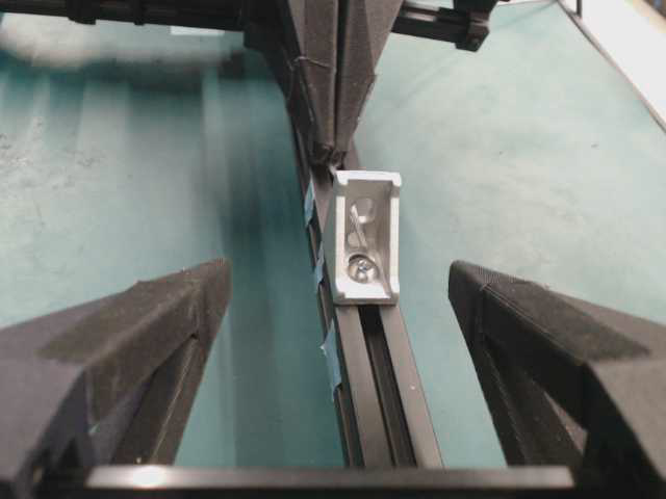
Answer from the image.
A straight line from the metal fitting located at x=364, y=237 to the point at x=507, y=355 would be 3 in long.
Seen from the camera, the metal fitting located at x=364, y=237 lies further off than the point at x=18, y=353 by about 4 in.
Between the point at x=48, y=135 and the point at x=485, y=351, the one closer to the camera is the point at x=485, y=351.
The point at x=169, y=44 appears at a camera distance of 14 in.
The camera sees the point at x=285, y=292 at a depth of 9 in.
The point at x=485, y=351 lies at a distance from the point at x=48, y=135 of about 8 in.
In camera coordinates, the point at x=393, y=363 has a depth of 7 in.
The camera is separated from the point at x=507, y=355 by 5 in.
